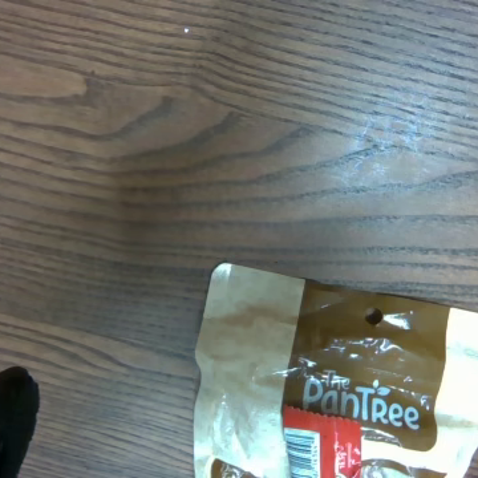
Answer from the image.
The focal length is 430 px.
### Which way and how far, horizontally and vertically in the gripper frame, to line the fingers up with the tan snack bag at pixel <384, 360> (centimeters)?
5.8 centimeters to the right, then 6.2 centimeters down.

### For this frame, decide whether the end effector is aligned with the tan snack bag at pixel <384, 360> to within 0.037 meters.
no

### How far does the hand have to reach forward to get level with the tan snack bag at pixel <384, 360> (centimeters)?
Roughly 8.0 centimeters.

